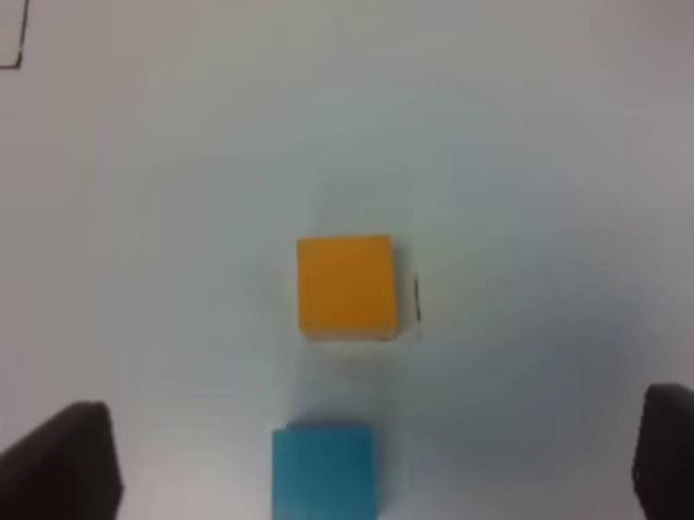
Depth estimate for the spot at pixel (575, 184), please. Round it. 0.32 m
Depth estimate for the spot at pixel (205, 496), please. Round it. 0.29 m
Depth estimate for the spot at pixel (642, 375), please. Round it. 0.29 m
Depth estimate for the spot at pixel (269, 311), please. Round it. 0.31 m
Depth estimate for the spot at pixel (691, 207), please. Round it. 0.32 m
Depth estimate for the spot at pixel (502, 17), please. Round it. 0.35 m
